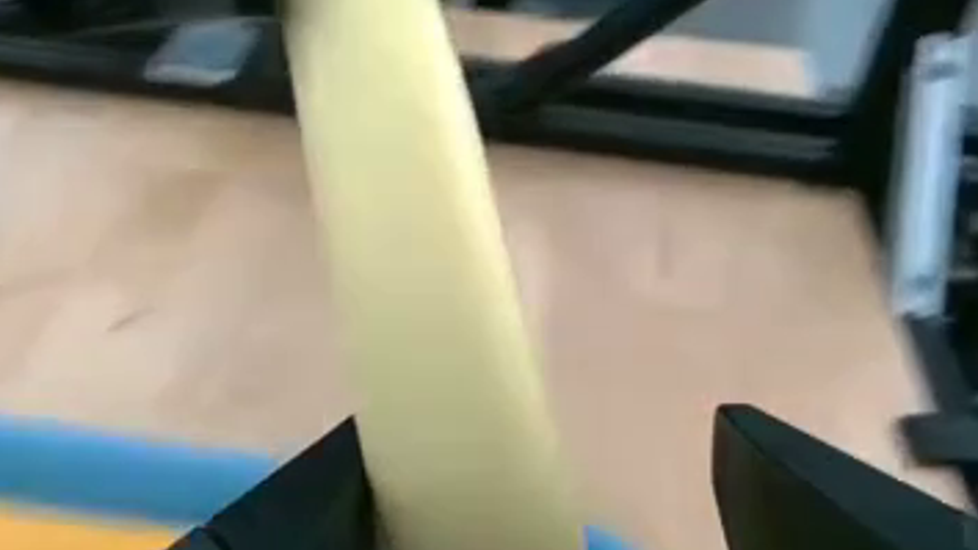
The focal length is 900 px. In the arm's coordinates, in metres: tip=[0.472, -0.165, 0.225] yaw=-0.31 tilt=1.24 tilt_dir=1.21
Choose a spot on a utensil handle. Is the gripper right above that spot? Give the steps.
Utensil handle: at (413, 299)
Spot straight below the gripper: below the image
Error right in the image ≈ -0.019 m
Error up in the image ≈ -0.007 m, ignoring height (the point only appears above the landing spot because of the viewpoint)
Image right, in the arm's axes = (cos(yaw), sin(yaw)) = (cos(-0.31), sin(-0.31)) = (0.952, -0.305)
Image up, in the arm's axes = (-sin(yaw), cos(yaw)) = (0.305, 0.952)
Move = error right × image right + error up × image up = -0.019 × (0.952, -0.305) + (-0.007) × (0.305, 0.952) = (-0.020, -0.001) m
Target = tip + move = (0.472, -0.165) + (-0.020, -0.001) = (0.452, -0.166) m
Distance to move = √((-0.020)² + (-0.001)²) = 0.02002 m
Lined up (within 0.02 m)? 0.02002 ≥ 0.02, so no
